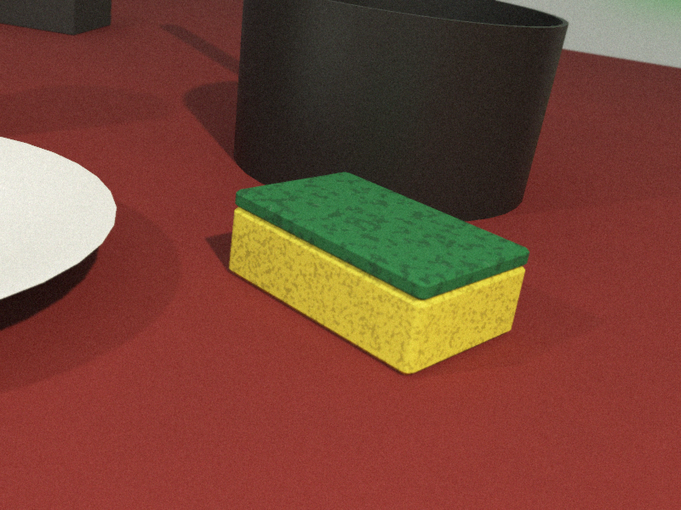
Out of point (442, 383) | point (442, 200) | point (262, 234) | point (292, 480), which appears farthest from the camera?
point (442, 200)

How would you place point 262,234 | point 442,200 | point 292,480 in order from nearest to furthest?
point 292,480 < point 262,234 < point 442,200

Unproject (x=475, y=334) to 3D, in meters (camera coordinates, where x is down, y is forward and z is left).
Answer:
(0.027, 0.286, -0.046)

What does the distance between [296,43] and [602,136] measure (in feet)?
1.10

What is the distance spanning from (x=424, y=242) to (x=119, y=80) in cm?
37.9

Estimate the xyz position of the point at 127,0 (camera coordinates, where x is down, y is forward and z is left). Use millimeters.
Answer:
(-295, 974, 247)

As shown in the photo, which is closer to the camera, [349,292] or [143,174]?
[349,292]

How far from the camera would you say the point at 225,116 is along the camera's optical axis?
540mm

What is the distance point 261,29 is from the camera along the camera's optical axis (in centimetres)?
40.4

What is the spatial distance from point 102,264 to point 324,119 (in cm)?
13.1

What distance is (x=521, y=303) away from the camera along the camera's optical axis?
0.33m

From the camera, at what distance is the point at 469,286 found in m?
0.27

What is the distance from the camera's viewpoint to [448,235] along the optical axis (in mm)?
296

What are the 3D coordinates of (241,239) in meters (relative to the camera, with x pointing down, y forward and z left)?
(-0.006, 0.311, 0.037)

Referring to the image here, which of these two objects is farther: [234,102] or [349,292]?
[234,102]

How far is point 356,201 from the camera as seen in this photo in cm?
31.5

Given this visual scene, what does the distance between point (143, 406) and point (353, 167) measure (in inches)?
7.57

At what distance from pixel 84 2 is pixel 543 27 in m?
0.48

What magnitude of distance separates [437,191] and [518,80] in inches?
2.52

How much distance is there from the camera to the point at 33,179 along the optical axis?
33.7 cm

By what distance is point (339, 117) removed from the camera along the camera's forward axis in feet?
1.27

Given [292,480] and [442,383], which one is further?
[442,383]

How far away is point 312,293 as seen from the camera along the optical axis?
0.29 metres
